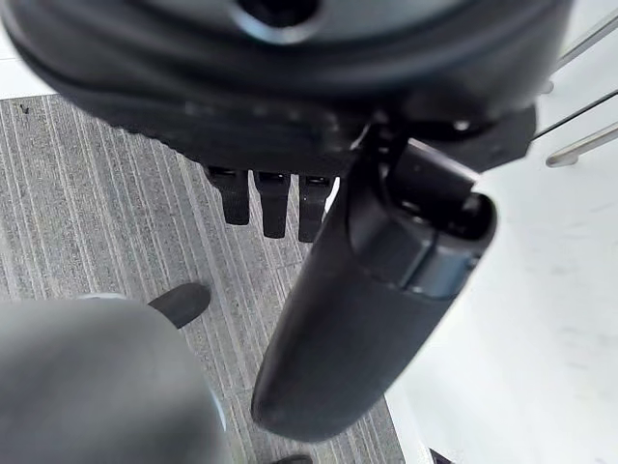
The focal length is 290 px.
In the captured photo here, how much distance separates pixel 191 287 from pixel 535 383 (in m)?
0.542

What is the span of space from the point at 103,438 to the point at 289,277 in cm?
51.2

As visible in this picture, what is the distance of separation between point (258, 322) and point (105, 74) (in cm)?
58.2

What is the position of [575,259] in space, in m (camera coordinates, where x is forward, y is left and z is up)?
(0.237, -0.205, -0.012)

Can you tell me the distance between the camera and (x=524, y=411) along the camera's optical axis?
337 millimetres

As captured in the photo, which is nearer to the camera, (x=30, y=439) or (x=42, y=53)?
(x=42, y=53)

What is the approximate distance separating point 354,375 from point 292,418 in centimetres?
2.7

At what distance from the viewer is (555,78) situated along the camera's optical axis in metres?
0.207

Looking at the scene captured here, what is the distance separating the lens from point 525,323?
0.300 metres

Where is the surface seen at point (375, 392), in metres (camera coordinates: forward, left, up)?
(0.073, -0.013, -0.037)

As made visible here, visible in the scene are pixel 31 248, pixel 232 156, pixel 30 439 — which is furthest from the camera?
pixel 31 248

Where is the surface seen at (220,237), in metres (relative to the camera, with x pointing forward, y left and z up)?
(0.602, 0.208, 0.016)

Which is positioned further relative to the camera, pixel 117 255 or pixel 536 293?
pixel 117 255

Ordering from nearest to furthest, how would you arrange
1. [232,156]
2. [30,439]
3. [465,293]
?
[232,156]
[30,439]
[465,293]

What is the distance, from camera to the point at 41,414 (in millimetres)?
106

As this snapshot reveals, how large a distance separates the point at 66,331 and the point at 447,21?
184 mm

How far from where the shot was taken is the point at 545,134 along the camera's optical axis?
22.8cm

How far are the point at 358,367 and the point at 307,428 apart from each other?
0.119 feet

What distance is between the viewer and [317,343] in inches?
2.60

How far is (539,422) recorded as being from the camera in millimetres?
324

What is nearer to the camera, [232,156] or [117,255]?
[232,156]

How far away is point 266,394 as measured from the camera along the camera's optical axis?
0.081 m

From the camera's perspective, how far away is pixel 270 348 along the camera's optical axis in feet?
0.264
